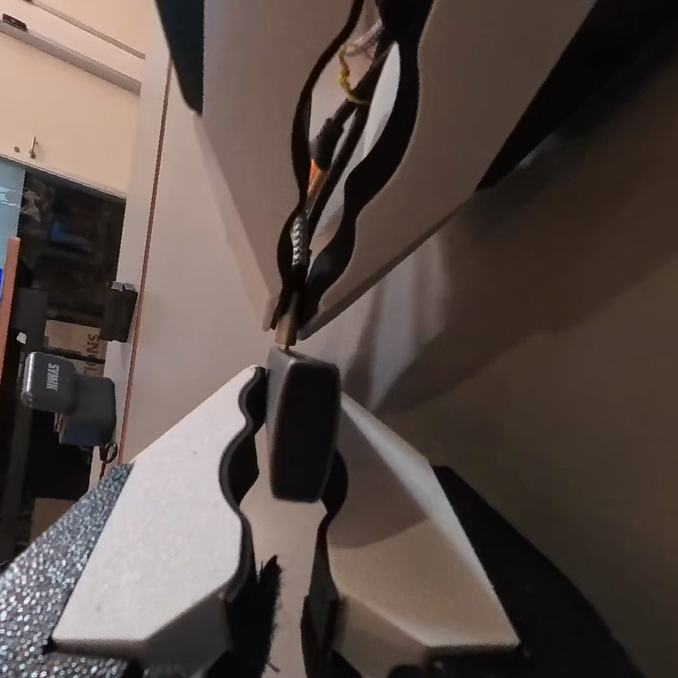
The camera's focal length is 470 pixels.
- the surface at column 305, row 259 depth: 14.0cm.
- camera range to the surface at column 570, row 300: 10.8cm.
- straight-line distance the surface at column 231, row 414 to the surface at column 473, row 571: 6.1cm.
